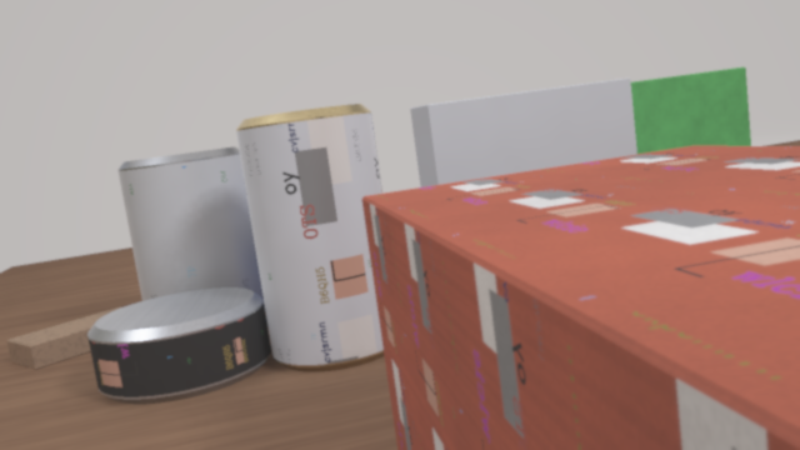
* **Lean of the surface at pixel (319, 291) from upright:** 0°
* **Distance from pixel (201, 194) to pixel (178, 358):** 0.118 metres
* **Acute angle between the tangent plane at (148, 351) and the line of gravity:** 0°
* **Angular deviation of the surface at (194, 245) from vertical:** 0°
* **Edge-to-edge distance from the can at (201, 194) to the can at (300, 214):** 0.052 metres
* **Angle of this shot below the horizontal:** 8°
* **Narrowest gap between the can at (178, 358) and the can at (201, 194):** 0.010 metres
